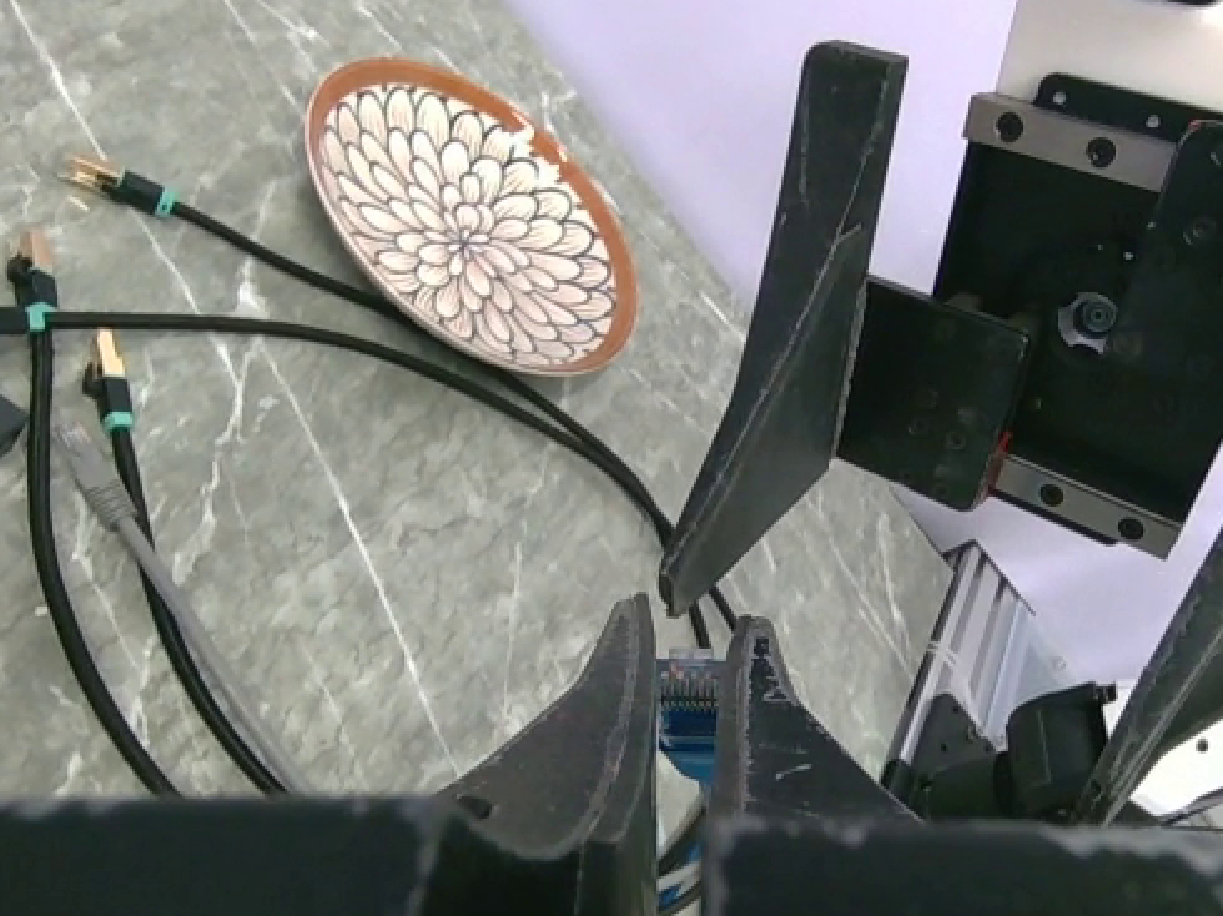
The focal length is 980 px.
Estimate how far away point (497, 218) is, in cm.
58.7
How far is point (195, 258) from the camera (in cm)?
44.0
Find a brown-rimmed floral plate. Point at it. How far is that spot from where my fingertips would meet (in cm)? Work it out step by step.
Where the fingertips would meet: at (706, 634), depth: about 14.9 cm
Brown-rimmed floral plate: at (470, 213), depth: about 57.2 cm
Forward = object depth - fingertip depth = 57.2 - 14.9 = 42.3 cm
Right of the fingertips: about -15.6 cm
Down from the fingertips: about -19.7 cm
Distance = sqrt(forward^2 + right^2 + down^2) = sqrt(42.3^2 + (-15.6)^2 + (-19.7)^2) = 49.2 cm
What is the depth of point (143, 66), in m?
0.47
